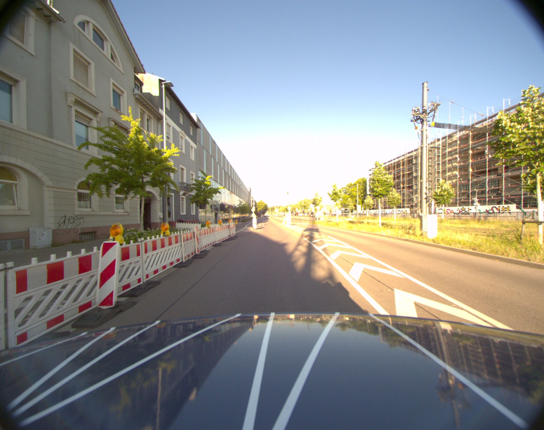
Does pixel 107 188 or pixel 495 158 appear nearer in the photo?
pixel 495 158

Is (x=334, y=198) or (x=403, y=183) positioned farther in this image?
(x=403, y=183)

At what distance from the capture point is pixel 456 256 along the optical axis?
6.82m

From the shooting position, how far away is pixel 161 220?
1873cm

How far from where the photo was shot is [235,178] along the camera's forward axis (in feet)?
217

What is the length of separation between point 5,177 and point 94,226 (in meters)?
4.13

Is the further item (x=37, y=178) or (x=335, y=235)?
(x=335, y=235)

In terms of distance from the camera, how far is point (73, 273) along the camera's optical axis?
2.80 m

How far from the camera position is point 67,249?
9312mm

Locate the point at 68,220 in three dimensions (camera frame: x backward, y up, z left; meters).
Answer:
(-9.99, -0.20, 10.69)

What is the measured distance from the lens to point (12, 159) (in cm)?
783

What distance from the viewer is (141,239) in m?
9.68

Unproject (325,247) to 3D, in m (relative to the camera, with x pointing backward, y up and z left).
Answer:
(-9.32, -1.49, -2.54)

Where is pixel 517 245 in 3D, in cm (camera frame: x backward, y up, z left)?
(-764, -114, -975)

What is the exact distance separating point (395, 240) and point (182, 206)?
23108 mm

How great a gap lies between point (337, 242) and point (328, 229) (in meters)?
9.48

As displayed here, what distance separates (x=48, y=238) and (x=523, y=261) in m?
18.0

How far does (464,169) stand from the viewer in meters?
45.8

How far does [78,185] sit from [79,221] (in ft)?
6.78

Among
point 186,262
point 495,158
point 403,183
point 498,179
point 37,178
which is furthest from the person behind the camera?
point 403,183

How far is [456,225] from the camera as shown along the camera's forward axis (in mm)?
21096

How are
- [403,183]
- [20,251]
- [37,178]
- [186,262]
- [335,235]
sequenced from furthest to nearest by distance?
[403,183]
[335,235]
[37,178]
[20,251]
[186,262]

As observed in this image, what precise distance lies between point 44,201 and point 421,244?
17767 mm
